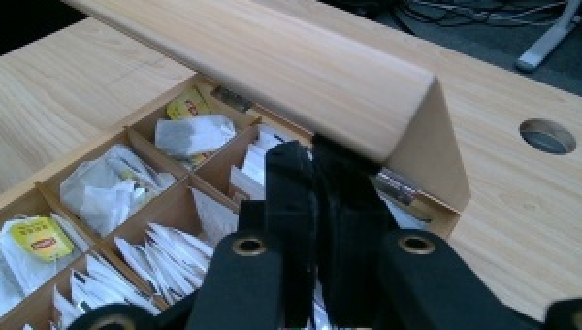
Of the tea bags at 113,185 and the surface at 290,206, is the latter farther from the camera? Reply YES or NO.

NO.

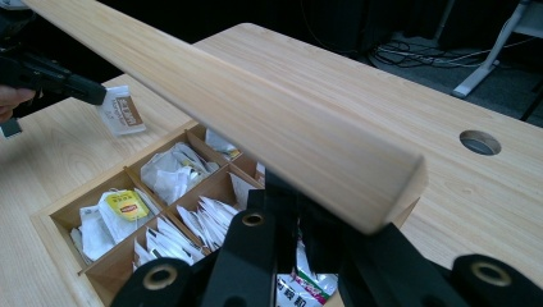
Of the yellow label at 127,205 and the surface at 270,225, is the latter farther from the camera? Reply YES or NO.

NO.

